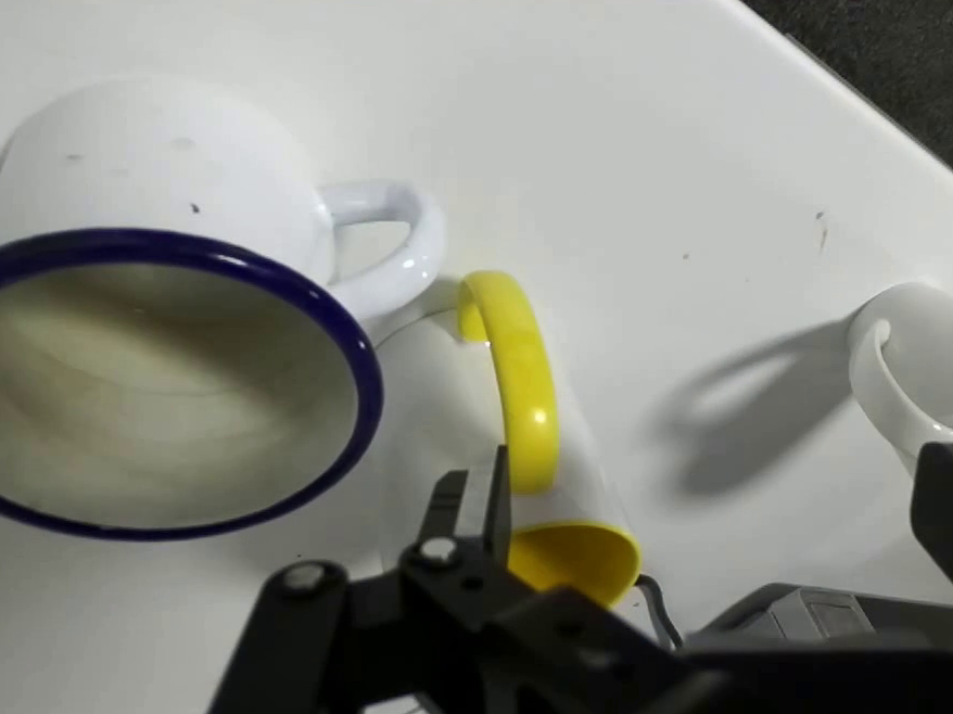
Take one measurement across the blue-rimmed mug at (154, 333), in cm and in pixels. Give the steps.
Physical size ≈ 10.9 cm
Opposite edges: (62, 532), (256, 117)
Size in the image = sqrt((256 - 62)^2 + (532 - 117)^2) = 458 px
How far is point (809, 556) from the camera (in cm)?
52.1
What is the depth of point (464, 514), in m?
0.129
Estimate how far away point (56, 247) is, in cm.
12.5
